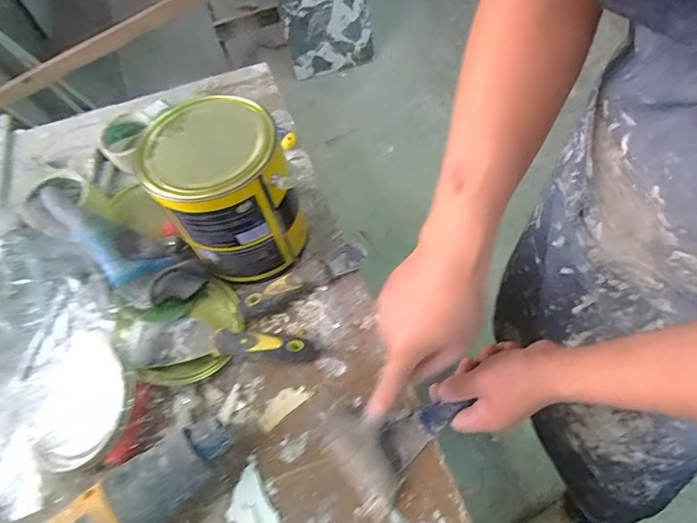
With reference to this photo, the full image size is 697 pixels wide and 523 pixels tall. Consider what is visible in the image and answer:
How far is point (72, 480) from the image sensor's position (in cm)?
47.5

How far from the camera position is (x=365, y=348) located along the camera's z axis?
510 mm

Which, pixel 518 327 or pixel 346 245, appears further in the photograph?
pixel 518 327

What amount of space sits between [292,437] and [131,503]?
0.487 ft

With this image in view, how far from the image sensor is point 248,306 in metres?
0.528

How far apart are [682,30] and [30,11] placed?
8.327 feet

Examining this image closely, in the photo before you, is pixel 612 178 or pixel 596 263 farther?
pixel 596 263

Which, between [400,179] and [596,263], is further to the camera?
[400,179]

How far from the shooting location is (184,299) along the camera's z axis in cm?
52.8

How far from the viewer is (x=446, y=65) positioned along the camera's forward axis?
1841 millimetres

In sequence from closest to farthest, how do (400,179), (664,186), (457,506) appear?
(664,186)
(457,506)
(400,179)

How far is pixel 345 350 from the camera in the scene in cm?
51.2

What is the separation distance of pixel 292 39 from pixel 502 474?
1.761 m

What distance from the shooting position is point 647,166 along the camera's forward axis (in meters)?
0.294

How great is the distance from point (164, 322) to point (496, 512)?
93.2 cm

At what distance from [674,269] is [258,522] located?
0.428m

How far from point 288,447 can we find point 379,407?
0.407ft

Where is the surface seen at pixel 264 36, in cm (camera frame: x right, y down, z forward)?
(-34.0, -92.2, 186.5)

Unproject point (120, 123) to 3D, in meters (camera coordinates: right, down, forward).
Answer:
(-0.343, -0.209, 0.708)

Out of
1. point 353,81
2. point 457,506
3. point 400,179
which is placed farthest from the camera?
point 353,81

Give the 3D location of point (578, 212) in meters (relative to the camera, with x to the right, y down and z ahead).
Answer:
(0.248, -0.053, 0.463)

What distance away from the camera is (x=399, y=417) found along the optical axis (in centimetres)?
46.6

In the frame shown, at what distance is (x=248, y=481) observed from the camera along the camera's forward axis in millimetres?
450
